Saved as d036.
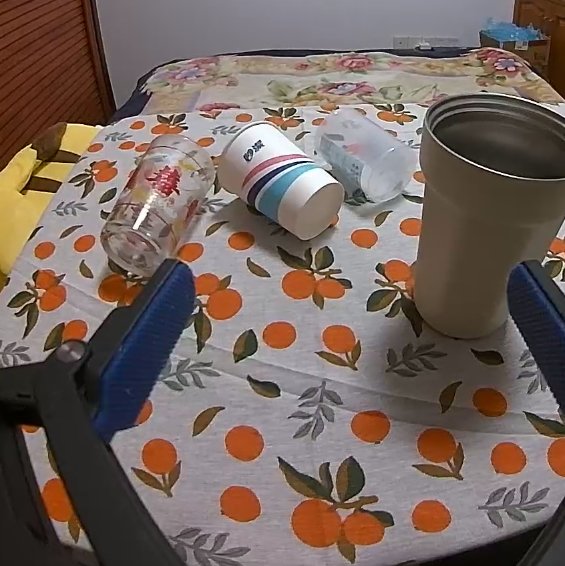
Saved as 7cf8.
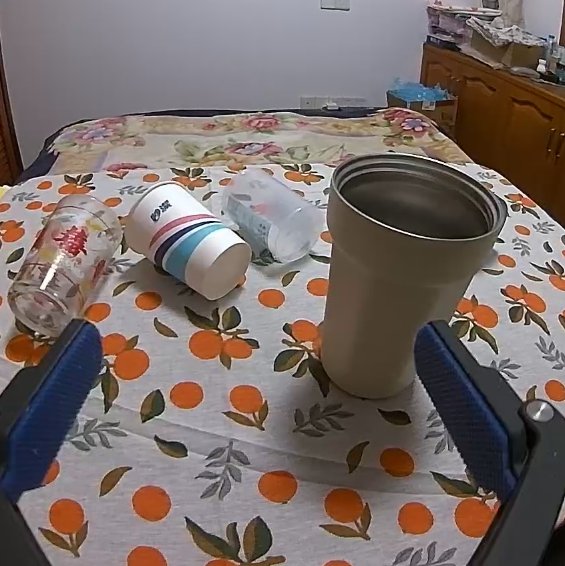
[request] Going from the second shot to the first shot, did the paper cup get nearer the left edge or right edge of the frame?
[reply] Right edge
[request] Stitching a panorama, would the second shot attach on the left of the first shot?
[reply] No
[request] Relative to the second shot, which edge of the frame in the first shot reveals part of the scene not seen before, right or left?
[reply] Left
